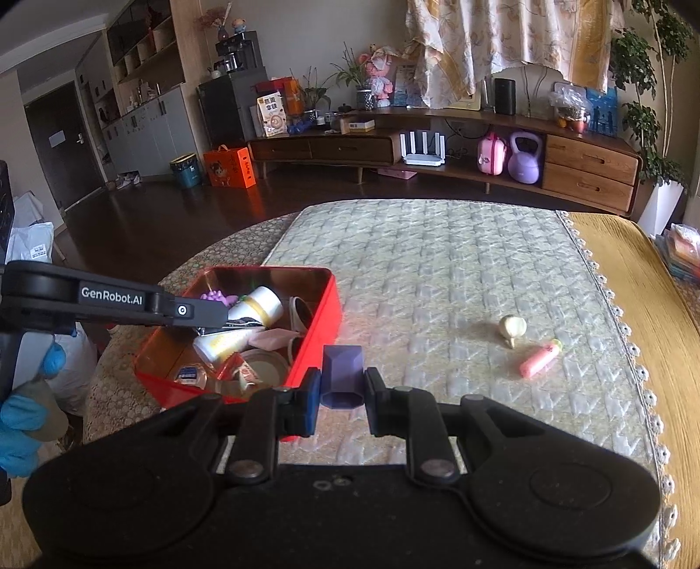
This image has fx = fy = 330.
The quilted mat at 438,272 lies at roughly 44 cm from the camera.
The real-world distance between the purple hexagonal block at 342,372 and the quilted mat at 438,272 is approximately 33 cm.
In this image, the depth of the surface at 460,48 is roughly 127 cm.
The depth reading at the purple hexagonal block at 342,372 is 14 cm.
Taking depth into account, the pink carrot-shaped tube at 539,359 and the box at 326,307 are 23 cm apart.
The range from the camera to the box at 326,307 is 33 cm.
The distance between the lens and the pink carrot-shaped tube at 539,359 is 28 cm.
